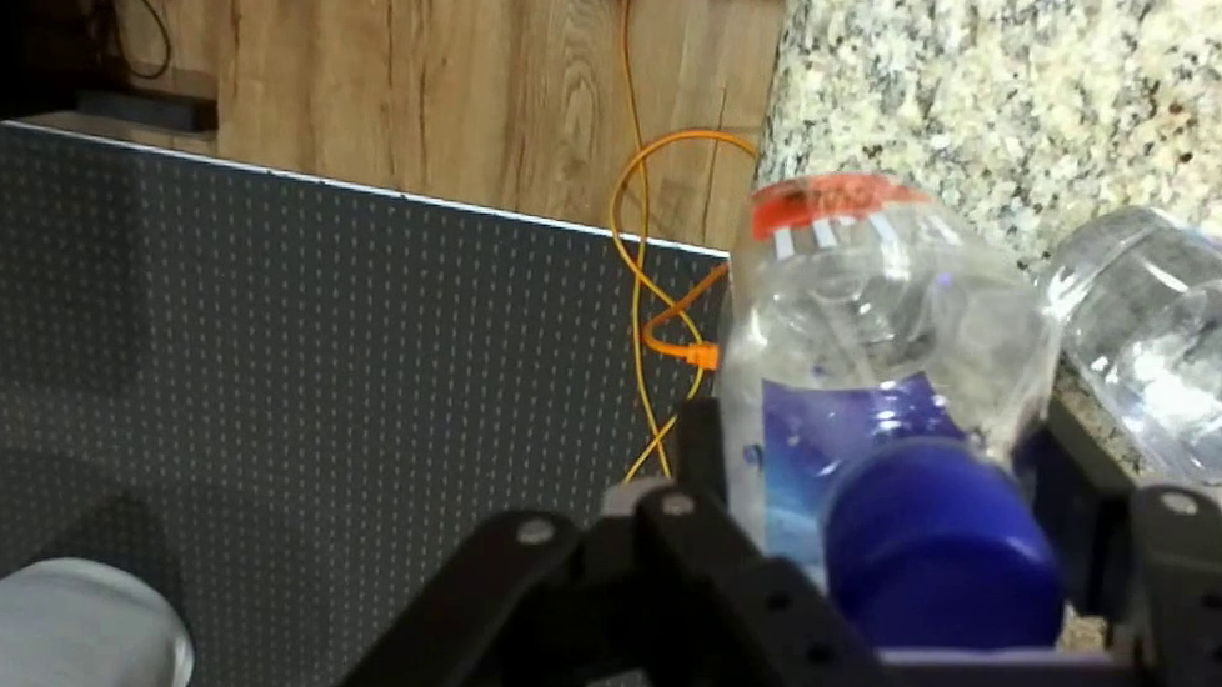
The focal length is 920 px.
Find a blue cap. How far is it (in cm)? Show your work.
Position in the image: (938, 553)
Edge pixels: (825, 544), (1048, 544)
Apparent span = 1048 - 825 = 223 px
Real span ≈ 3.1 cm
Distance from the camera = focal length · real span / apparent span = 920 · 3.1 / 223 = 12.8 cm
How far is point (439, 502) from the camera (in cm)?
144.8
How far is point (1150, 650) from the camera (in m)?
0.10
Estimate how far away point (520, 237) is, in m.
1.28
